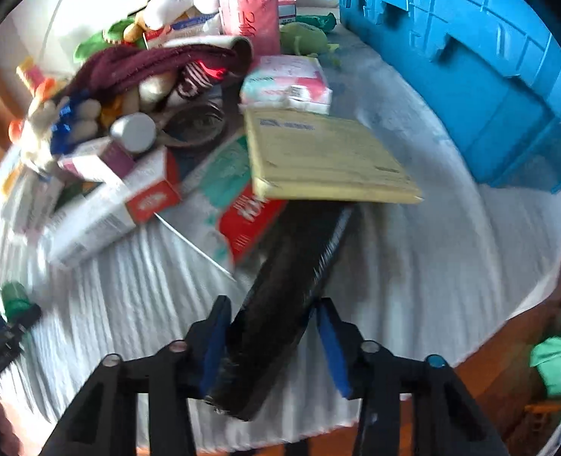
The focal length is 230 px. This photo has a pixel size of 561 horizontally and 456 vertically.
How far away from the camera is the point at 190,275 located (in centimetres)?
14.2

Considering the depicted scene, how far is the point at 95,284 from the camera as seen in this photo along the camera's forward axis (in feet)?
0.450

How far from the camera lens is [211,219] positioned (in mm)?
140

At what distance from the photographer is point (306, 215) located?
0.130m

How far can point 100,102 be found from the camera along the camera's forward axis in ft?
0.449

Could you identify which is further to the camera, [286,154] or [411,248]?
[411,248]

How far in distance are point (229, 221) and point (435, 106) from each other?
27.7 centimetres

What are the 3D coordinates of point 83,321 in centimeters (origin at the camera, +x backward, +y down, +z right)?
(-12.4, 7.1, -15.6)

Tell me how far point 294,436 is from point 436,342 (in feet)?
0.368

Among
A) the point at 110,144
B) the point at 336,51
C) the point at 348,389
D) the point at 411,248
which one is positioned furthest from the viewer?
the point at 336,51

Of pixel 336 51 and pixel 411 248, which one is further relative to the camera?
pixel 336 51

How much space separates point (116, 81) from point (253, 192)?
0.511 feet

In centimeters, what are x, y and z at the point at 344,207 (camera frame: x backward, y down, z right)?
(-13.5, -1.3, 3.8)

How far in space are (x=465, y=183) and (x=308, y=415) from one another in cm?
23.7

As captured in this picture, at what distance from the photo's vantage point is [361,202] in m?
0.160

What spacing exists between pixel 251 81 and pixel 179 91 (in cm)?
6.1

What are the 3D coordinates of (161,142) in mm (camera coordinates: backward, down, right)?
(-150, -65, -88)

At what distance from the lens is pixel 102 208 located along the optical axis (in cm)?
12.8

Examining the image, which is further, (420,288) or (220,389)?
(420,288)

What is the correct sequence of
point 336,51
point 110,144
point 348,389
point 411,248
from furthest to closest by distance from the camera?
point 336,51 → point 411,248 → point 110,144 → point 348,389

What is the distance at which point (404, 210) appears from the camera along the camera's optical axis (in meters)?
0.160

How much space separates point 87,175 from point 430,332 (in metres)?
0.278

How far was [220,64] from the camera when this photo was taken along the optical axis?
0.480 ft
